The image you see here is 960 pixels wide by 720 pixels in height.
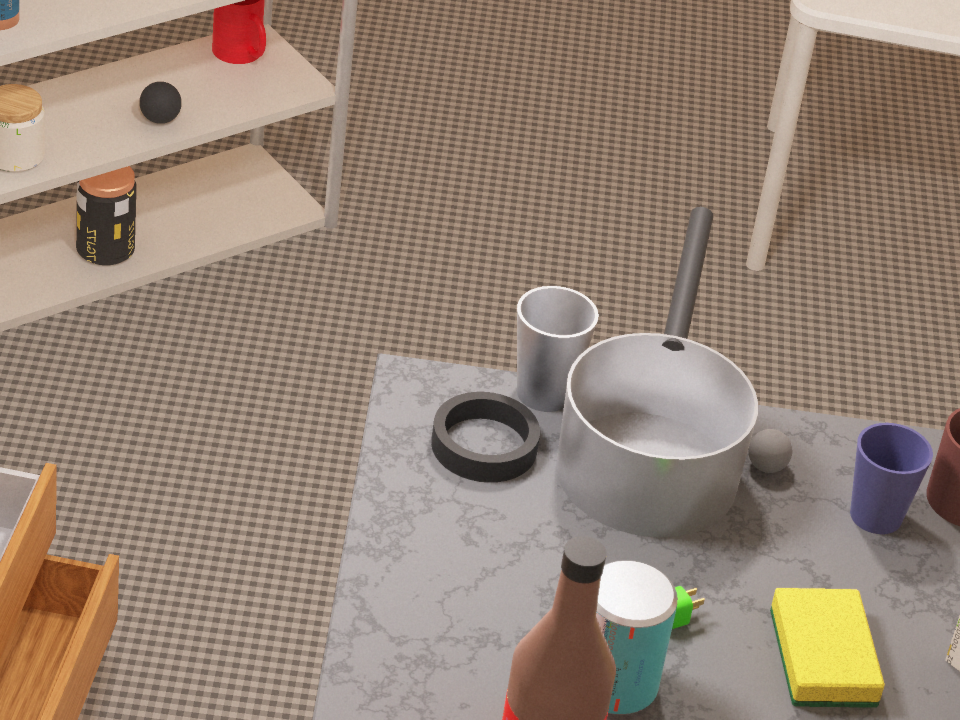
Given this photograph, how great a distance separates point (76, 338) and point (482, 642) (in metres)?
1.574

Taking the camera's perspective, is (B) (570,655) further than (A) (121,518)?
No

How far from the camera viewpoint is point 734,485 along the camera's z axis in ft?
7.498

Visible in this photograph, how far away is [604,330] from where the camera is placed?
3738mm

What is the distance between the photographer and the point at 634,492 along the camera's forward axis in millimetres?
2240

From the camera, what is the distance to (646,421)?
2.385 m

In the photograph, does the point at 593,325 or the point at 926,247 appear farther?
the point at 926,247

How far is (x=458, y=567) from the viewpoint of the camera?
7.272 ft

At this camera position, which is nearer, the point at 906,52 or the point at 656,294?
the point at 656,294

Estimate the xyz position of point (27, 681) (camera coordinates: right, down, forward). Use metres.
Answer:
(-0.511, 0.363, 2.919)

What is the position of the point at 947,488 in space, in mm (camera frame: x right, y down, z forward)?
(418, 115, 2314)

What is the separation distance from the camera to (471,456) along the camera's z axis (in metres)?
2.292

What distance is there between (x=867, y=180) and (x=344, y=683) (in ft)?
7.220

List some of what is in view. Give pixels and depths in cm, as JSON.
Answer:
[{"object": "pot", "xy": [657, 416], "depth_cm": 239.2}]

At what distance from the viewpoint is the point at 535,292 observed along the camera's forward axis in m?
2.365

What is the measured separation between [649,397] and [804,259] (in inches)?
62.53

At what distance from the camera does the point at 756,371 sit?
3.703 m

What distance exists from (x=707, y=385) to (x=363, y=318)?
140.2cm
